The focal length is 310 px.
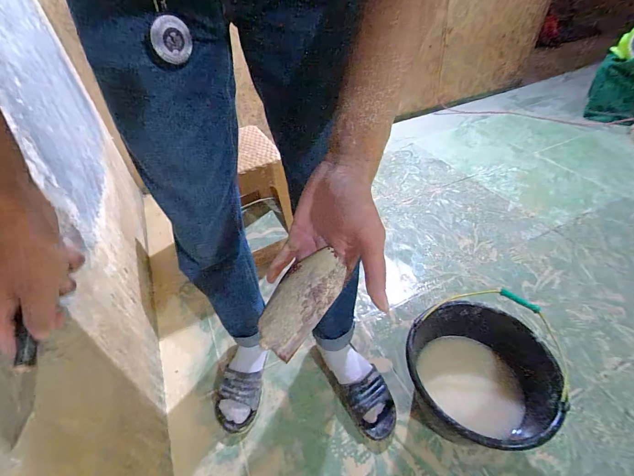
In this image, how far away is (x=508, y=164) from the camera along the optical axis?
139.7 centimetres

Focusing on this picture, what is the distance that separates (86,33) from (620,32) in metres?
2.021

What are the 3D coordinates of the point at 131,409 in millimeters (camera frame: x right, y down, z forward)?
(-353, 327, 592)

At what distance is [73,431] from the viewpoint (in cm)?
42.1

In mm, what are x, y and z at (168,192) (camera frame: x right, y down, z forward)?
(-218, -66, 458)

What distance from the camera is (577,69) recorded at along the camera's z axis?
1661 millimetres

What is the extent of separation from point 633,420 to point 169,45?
114.7 cm

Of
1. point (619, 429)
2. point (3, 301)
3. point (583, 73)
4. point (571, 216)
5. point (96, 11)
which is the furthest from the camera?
point (583, 73)

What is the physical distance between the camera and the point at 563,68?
1656mm

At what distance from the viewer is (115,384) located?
57.0 centimetres

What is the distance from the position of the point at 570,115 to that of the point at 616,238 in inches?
28.82

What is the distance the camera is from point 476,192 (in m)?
1.249

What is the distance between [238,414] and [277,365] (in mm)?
149

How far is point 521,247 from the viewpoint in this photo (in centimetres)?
109.5

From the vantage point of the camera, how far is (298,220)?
12.06 inches

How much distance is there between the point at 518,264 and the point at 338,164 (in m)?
1.031

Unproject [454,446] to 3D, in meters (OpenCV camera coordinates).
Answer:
(0.298, 0.452, 0.676)

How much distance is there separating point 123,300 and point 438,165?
52.27 inches

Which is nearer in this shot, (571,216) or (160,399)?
(160,399)

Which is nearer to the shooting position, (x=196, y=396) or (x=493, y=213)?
(x=196, y=396)

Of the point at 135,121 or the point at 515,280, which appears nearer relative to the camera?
the point at 135,121

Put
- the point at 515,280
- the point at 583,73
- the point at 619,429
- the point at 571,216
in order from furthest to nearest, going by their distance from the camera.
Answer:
the point at 583,73
the point at 571,216
the point at 515,280
the point at 619,429

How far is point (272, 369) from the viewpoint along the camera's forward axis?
32.39 inches
